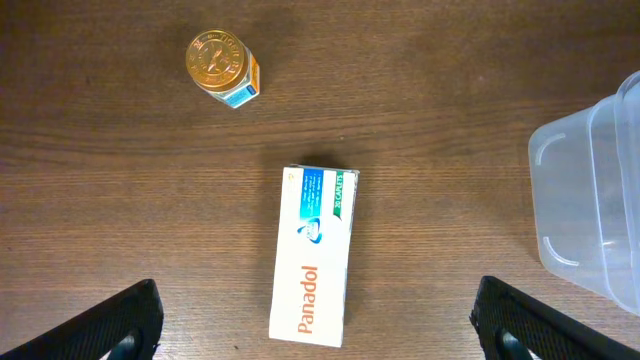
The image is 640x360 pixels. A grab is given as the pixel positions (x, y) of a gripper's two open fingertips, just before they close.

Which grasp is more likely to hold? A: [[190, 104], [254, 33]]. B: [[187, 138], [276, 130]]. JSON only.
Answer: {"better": "A", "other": "misses"}

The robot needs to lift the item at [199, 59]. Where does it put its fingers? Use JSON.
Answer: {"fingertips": [[198, 104], [262, 47]]}

